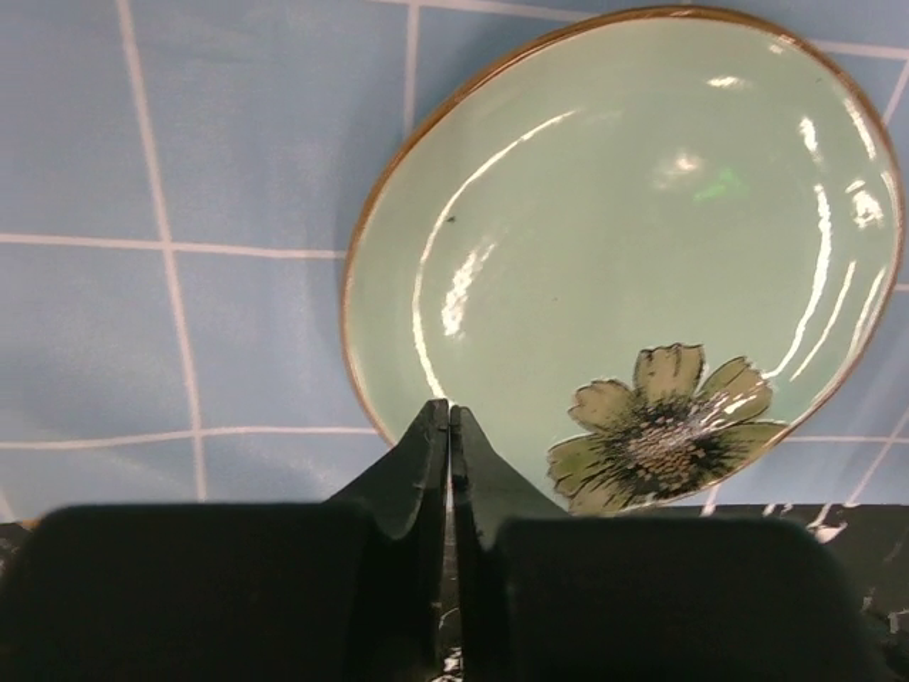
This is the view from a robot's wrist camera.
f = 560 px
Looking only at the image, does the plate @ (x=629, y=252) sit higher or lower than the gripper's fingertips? higher
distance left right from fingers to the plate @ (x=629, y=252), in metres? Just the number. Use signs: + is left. -0.066
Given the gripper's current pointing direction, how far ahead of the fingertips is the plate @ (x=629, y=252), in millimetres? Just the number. 78
